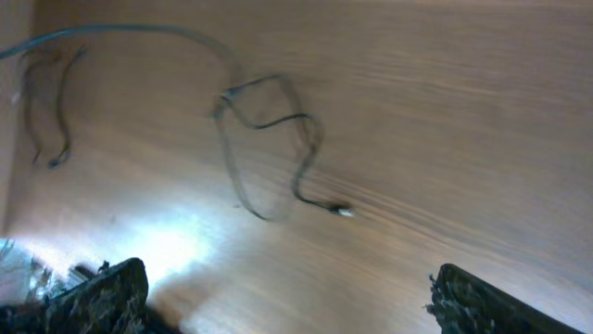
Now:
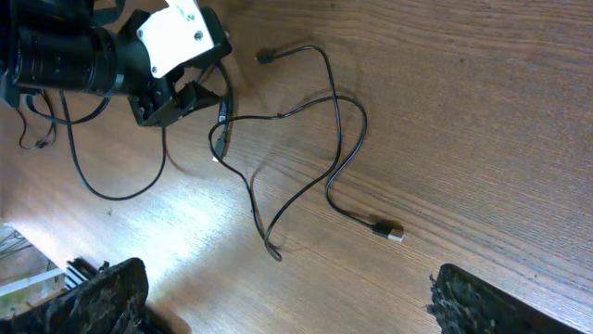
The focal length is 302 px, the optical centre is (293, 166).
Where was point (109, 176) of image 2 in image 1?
[115, 187]
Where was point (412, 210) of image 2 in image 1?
[355, 195]
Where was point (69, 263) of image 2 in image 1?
[70, 269]
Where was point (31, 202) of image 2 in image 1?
[37, 218]
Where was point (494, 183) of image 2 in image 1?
[407, 171]
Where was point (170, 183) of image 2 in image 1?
[168, 189]
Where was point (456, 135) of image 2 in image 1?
[381, 139]
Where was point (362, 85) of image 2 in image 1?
[317, 106]
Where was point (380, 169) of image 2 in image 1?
[331, 166]
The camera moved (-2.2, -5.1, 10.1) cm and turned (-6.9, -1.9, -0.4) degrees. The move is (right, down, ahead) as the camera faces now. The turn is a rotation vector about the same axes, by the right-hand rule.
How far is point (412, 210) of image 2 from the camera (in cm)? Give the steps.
Same point in image 1: (355, 195)
Lens distortion: small
Corrected for the turn = (355, 195) rotated by (6.9, 1.9, 0.4) degrees = (365, 159)
Shift in y = 159 - 210 = -51 px
Pixels from centre = 159 - 166 = -7 px
Depth = (focal length × move down - pixels from centre × move ahead) / shift = (302 × (-5.1) - (-7) × 10.1) / (-51) = (-1540.2 - (-70.7)) / (-51) = -1469.5 / (-51) = 28.8 cm
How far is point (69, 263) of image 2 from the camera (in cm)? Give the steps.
Same point in image 1: (70, 269)
Lens distortion: small
Corrected for the turn = (70, 269) rotated by (6.9, 1.9, 0.4) degrees = (91, 227)
Shift in y = 227 - 263 = -36 px
Pixels from centre = 227 - 166 = 61 px
Depth = (focal length × move down - pixels from centre × move ahead) / shift = (302 × (-5.1) - 61 × 10.1) / (-36) = (-1540.2 - 616.1) / (-36) = -2156.3 / (-36) = 59.9 cm
